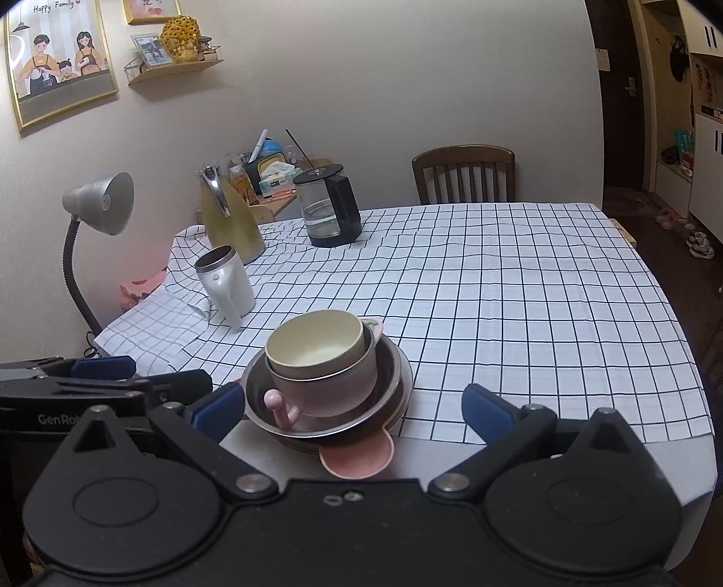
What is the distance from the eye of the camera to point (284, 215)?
3.718 feet

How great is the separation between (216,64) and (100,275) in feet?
3.420

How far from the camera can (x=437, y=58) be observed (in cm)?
103.1

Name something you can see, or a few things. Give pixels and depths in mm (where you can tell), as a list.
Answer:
- cream bowl (316,343): 339 mm
- pink eared plate (359,456): 307 mm
- desk lamp (97,212): 523 mm
- steel dish (258,407)
- knob handle (330,389): 308 mm

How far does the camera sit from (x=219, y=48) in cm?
109.9

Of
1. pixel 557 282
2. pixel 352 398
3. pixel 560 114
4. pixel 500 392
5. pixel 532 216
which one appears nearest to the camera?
pixel 352 398

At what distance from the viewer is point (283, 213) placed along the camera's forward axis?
112.7cm

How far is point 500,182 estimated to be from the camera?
1277mm

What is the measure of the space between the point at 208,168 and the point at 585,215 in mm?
913

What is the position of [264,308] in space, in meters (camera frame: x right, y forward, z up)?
(-0.184, 0.664, -0.003)

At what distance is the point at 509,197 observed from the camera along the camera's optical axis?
1.276 m

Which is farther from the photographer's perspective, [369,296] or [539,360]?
[369,296]

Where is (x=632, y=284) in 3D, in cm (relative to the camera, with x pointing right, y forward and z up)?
(48.6, 44.1, 4.0)

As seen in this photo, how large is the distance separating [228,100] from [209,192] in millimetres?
851

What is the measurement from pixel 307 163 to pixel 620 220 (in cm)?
221.6

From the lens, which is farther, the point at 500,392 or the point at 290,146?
the point at 290,146

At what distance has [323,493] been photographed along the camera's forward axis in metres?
0.054

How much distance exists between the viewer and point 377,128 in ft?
4.287
